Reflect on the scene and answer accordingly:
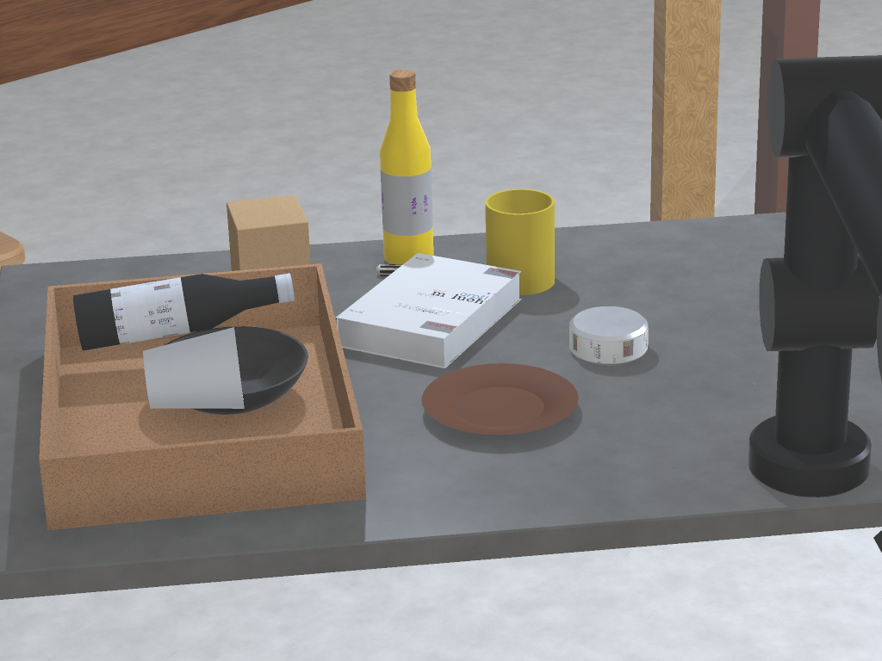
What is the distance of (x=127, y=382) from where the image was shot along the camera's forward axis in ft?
7.29

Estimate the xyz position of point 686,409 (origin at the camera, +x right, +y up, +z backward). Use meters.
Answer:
(0.252, -0.081, -2.139)

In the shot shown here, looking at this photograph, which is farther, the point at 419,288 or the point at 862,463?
the point at 419,288

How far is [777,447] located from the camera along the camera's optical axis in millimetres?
1988

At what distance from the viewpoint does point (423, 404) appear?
2133 millimetres

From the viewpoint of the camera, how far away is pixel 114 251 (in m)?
4.32

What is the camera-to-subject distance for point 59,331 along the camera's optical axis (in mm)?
2295

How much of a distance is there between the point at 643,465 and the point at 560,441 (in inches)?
3.71

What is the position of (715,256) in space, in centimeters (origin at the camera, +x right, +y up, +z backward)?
(32.8, 8.9, -249.4)

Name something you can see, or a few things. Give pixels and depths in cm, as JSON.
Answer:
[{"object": "plate", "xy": [500, 398], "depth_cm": 216.2}, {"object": "book", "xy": [429, 310], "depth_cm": 228.9}]

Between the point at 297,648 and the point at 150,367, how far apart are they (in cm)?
104.8

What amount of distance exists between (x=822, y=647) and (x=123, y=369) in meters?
1.20

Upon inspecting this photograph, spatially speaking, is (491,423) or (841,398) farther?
(491,423)

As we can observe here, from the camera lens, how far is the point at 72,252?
4324 mm

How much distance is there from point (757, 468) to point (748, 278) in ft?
1.59

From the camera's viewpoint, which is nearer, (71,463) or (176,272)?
(71,463)

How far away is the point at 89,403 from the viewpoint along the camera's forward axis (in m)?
2.18

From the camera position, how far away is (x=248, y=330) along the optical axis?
2234 mm
